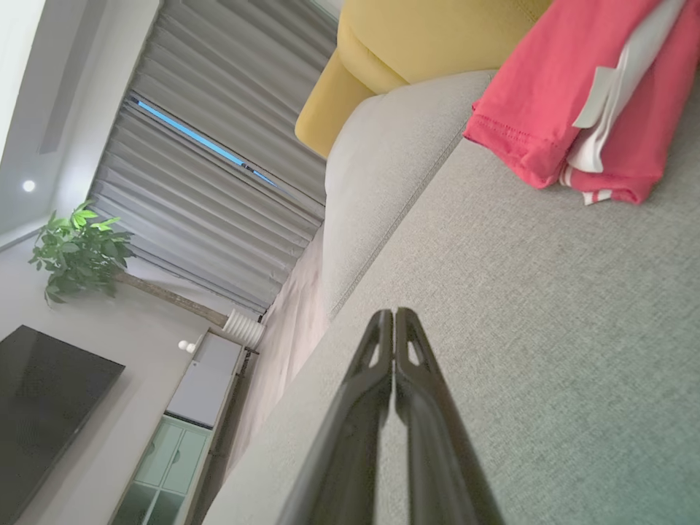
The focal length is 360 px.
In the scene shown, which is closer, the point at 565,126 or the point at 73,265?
the point at 565,126

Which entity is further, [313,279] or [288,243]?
[288,243]

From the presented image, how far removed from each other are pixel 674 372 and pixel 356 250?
0.572 metres

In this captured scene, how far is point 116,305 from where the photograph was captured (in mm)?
3242

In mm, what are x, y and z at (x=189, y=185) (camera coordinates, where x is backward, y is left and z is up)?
(-3704, 1537, 733)

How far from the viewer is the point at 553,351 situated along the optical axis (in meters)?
0.154

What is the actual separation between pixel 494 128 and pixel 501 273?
101 millimetres

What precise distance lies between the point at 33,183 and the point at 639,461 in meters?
4.367

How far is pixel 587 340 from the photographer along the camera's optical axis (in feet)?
0.470

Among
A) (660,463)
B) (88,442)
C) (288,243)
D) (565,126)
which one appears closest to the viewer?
(660,463)

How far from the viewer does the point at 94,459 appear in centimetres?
215.7

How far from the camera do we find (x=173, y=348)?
10.364ft

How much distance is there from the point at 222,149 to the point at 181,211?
770mm

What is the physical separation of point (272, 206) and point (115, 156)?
1.444 meters

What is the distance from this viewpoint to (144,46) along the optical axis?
3.208 metres

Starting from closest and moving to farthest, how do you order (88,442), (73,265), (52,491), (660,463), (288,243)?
(660,463)
(52,491)
(88,442)
(73,265)
(288,243)

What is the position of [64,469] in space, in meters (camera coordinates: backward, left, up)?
(-2.040, 1.607, -1.166)

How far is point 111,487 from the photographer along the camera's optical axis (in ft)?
6.804

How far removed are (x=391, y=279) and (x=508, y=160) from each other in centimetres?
14.9

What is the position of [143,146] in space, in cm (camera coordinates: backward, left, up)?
(-355.5, 187.7, 105.4)

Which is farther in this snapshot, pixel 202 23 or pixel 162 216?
pixel 162 216

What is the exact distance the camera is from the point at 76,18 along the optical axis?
9.215ft

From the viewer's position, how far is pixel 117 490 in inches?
81.58
